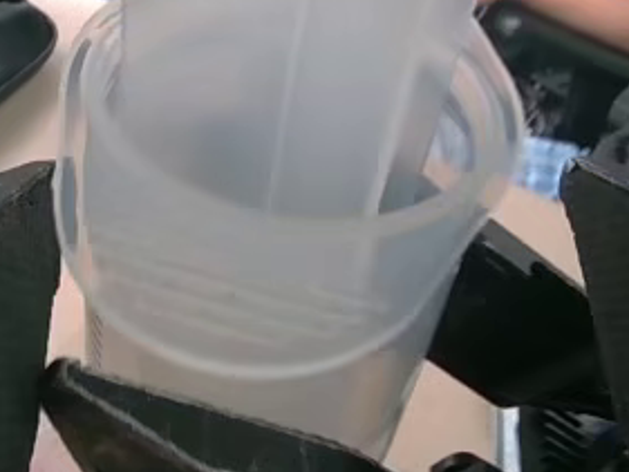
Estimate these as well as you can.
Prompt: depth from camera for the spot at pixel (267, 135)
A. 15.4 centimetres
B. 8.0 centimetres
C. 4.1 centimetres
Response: B

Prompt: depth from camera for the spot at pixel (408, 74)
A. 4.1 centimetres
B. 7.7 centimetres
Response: B

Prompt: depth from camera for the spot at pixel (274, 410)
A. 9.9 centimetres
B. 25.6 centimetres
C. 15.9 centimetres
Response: A

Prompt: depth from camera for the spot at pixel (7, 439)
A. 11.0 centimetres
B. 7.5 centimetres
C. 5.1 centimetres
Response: B

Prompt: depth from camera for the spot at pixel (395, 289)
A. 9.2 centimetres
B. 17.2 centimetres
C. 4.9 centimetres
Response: A

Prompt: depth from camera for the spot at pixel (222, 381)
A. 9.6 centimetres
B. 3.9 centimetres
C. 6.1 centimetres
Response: A

